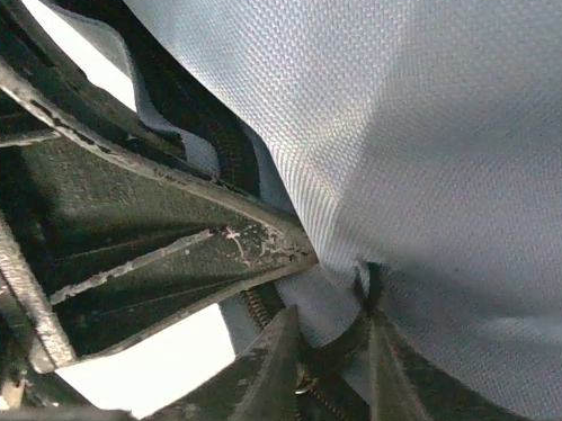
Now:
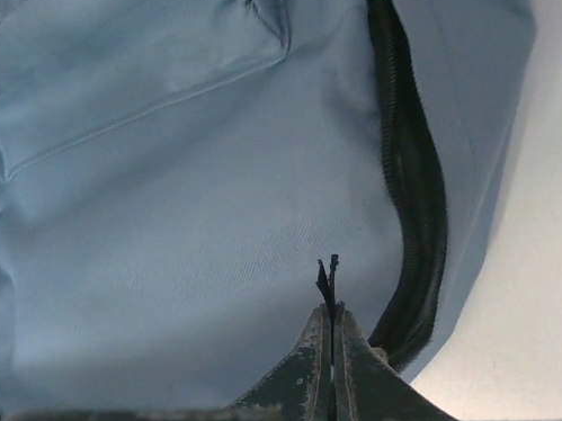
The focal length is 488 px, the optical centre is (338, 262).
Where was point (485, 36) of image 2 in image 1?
out of view
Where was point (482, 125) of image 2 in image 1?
out of view
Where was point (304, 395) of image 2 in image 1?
on the gripper
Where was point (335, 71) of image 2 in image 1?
out of view
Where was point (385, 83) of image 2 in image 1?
out of view
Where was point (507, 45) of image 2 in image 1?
out of view
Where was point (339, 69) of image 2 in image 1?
out of view
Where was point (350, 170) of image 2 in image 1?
out of view
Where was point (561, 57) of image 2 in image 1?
out of view
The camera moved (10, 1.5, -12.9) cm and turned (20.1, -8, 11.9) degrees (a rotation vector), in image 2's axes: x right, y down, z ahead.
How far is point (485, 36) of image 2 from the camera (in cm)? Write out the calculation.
Match in image 1: out of view, so can't triangulate
Depth: about 19.4 cm
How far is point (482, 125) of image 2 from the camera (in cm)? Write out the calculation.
Match in image 1: out of view, so can't triangulate
Depth: about 20.0 cm
